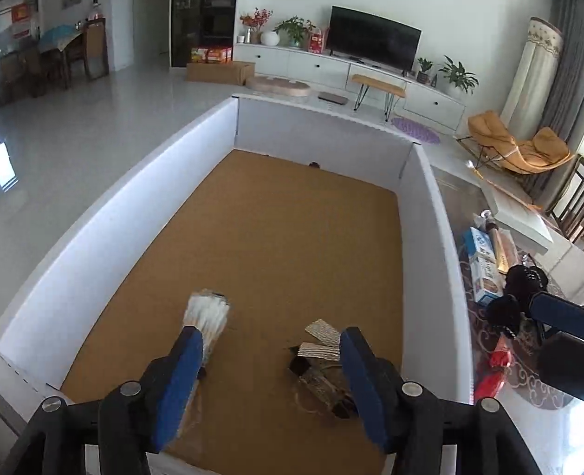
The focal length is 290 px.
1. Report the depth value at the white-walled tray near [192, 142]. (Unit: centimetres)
33.7cm
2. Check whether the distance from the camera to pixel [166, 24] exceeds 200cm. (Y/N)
Y
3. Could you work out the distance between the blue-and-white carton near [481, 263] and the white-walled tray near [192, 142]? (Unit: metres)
0.417m
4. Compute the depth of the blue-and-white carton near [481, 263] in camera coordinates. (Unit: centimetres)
33.3cm
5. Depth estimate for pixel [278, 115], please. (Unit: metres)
0.423m
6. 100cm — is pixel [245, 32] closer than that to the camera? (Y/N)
N
